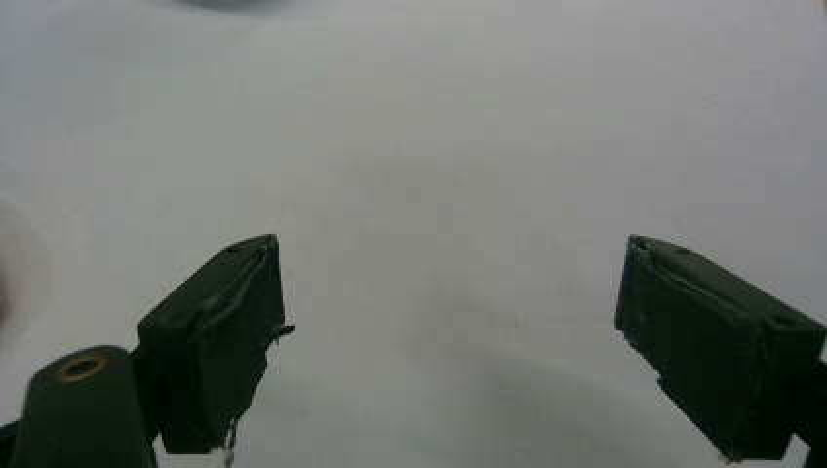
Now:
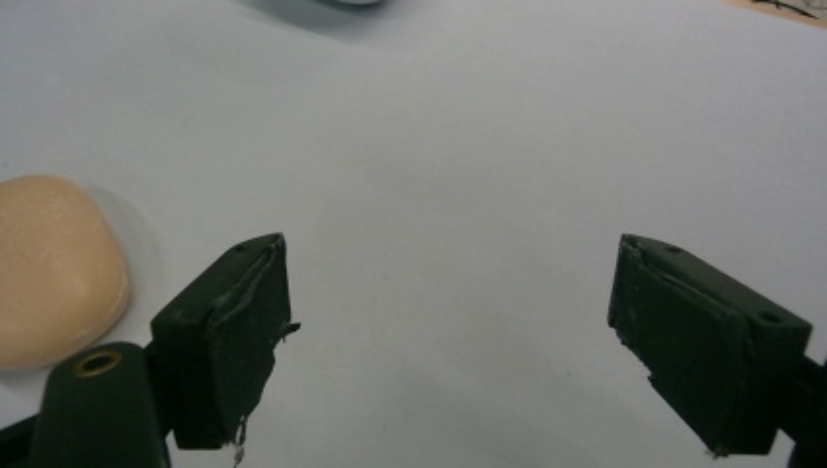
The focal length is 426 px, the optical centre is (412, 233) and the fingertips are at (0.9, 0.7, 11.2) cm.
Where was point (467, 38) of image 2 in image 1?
out of view
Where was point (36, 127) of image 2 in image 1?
out of view
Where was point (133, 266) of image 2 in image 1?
[12, 271]
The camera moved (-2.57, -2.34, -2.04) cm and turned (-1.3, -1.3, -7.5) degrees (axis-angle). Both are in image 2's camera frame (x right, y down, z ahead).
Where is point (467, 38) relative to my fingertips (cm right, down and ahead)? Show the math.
Same point in image 1: out of view, so can't triangulate
Depth: about 28.8 cm
Right of the camera = (x - centre x) * depth / focal length = (467 - 412) * 28.8 / 426 = 3.7 cm
Down from the camera = (y - centre y) * depth / focal length = (38 - 233) * 28.8 / 426 = -13.2 cm
From the fingertips = (right, down, depth) - fingertips = (3.7, -13.2, 28.8) - (0.9, 0.7, 11.2) = (2.8, -13.9, 17.6) cm
Would closing now pinch that exact spot? no
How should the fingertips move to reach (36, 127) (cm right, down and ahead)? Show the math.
Same point in image 1: out of view, so can't triangulate
Depth: about 23.1 cm
Right of the camera: about -20.7 cm
Down from the camera: about -5.8 cm
From the fingertips = (right, down, depth) - fingertips = (-20.7, -5.8, 23.1) - (0.9, 0.7, 11.2) = (-21.6, -6.5, 11.9) cm
Would closing now pinch that exact spot? no
